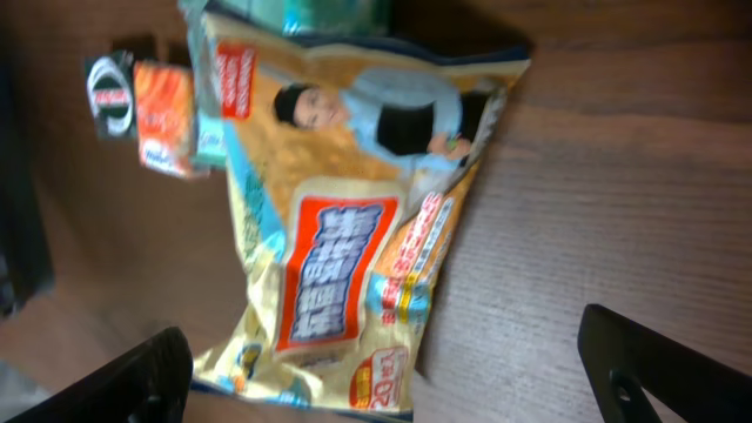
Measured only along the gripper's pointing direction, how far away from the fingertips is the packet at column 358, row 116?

roughly 7.3 centimeters

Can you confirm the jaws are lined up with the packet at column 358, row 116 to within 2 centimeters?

no

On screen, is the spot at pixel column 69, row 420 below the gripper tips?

yes

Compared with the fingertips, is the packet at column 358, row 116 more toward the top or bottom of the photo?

top

